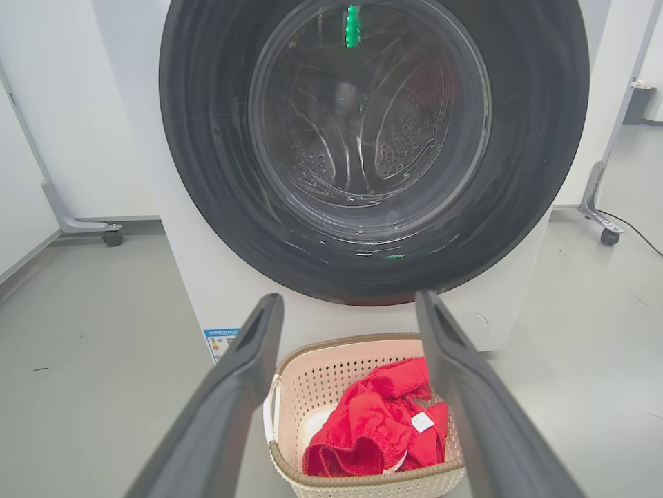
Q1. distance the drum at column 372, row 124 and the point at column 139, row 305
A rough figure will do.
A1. 699 millimetres

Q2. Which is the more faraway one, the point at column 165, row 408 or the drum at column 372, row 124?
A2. The point at column 165, row 408

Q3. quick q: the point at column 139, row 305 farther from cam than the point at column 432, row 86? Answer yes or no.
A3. Yes

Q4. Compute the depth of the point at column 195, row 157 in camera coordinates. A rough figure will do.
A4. 400 millimetres

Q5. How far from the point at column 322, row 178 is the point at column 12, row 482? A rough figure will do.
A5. 628 millimetres

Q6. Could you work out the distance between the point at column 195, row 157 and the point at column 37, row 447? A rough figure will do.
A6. 531 millimetres

